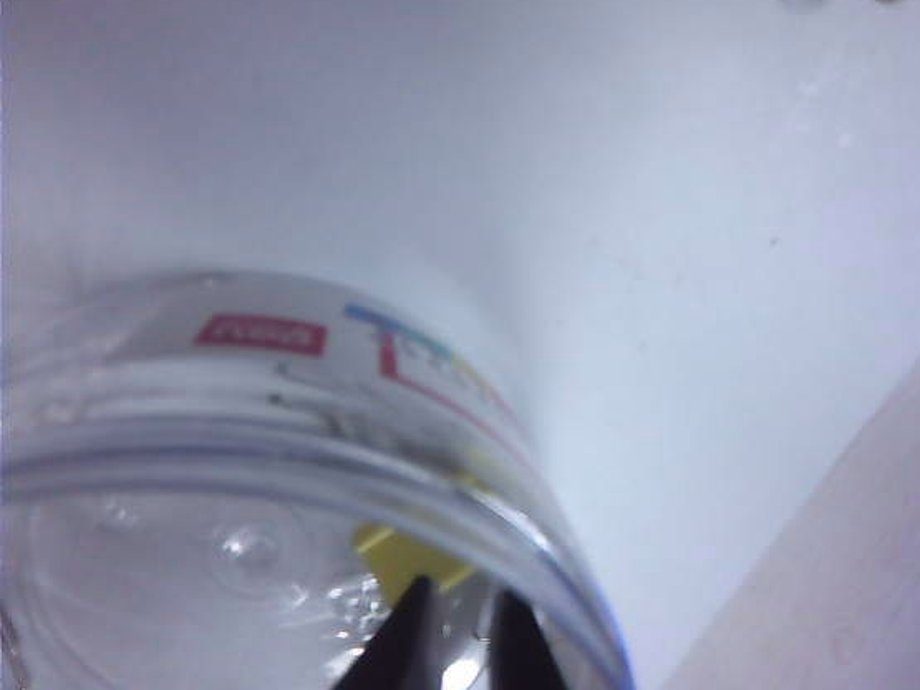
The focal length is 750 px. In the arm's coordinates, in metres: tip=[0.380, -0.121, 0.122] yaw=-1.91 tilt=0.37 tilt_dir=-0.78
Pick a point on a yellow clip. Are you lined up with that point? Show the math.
Yellow clip: pixel (401, 554)
Where the gripper would land: (458, 490)
Gap right in the image ≈ -0.010 m
Gap up in the image ≈ -0.015 m
Image right, in the arm's axes = (cos(yaw), sin(yaw)) = (cos(-1.91), sin(-1.91)) = (-0.333, -0.943)
Image up, in the arm's axes = (-sin(yaw), cos(yaw)) = (0.943, -0.333)
Move = gap right × image right + gap up × image up = -0.010 × (-0.333, -0.943) + (-0.015) × (0.943, -0.333) = (-0.011, 0.014) m
New position = tip + move = (0.380, -0.121) + (-0.011, 0.014) = (0.369, -0.107) m
Distance to move = √((-0.011)² + 0.014²) = 0.018 m
Lined up (within 0.02 m)? 0.018 < 0.02, so yes
